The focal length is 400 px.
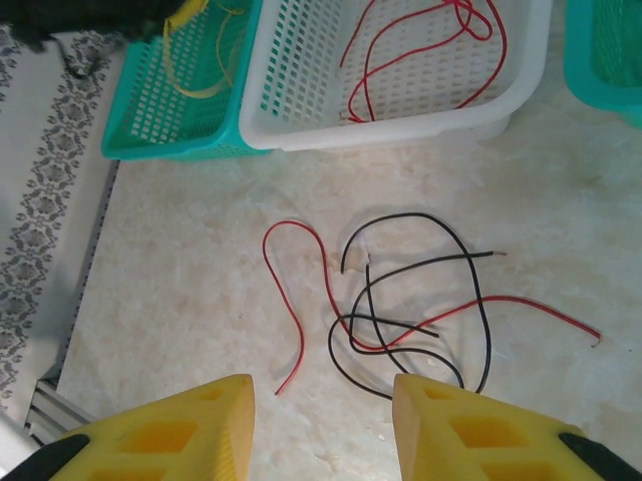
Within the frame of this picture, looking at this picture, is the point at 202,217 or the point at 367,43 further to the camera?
the point at 202,217

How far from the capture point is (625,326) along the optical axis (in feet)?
0.894

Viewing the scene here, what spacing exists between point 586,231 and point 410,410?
0.290 m

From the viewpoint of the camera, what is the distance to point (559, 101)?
329 mm

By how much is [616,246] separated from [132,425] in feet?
1.090

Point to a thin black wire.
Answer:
(421, 214)

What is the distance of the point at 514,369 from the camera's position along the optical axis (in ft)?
0.996

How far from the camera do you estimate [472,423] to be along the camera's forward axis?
71mm

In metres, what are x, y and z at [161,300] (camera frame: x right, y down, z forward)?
(-0.228, 0.079, 0.560)

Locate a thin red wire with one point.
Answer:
(291, 223)

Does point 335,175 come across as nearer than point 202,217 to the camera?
Yes

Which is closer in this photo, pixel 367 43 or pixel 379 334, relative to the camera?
pixel 379 334

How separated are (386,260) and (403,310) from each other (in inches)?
2.02

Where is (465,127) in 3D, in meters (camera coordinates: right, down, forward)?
(0.097, -0.079, 0.264)

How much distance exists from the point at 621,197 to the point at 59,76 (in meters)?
0.843

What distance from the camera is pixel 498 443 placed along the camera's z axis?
7.1 centimetres

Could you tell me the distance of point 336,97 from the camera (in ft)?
1.488

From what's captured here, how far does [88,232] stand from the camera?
756 mm

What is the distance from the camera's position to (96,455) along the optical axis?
5.8 cm
